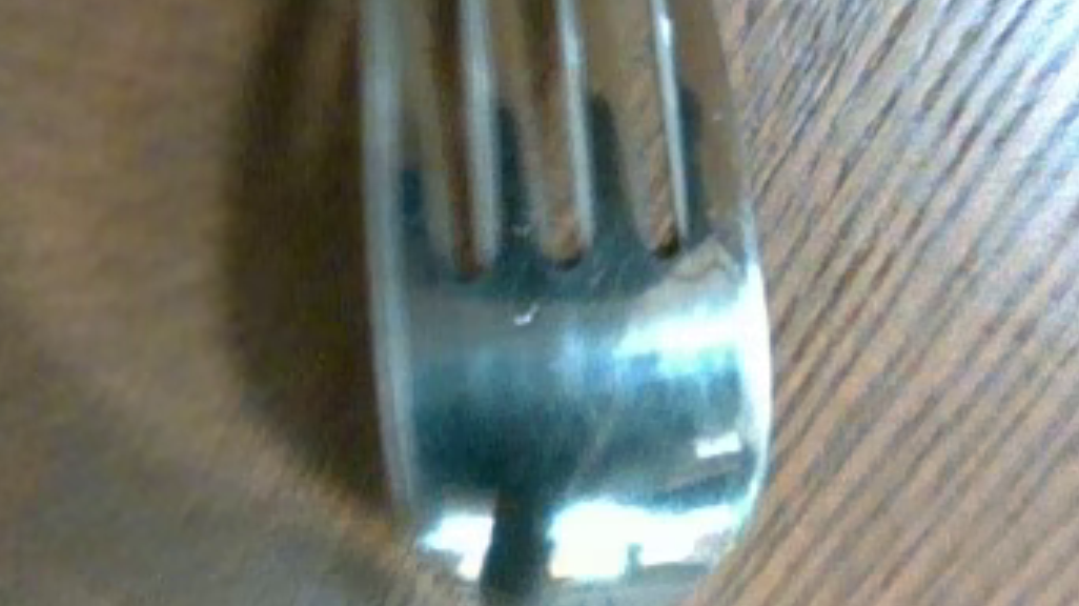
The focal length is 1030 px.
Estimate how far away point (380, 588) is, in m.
0.10
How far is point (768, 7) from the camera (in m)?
0.08
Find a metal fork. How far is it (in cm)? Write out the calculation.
Pixel: (572, 367)
Edge pixels: (372, 328), (762, 296)
Size in pixels = √((762 - 372)² + (328 - 296)²) = 391 px
Actual size ≈ 2.8 cm
Depth = focal length · actual size / size in pixels = 1030 · 2.8 / 391 = 7.4 cm
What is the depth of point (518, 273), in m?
0.07
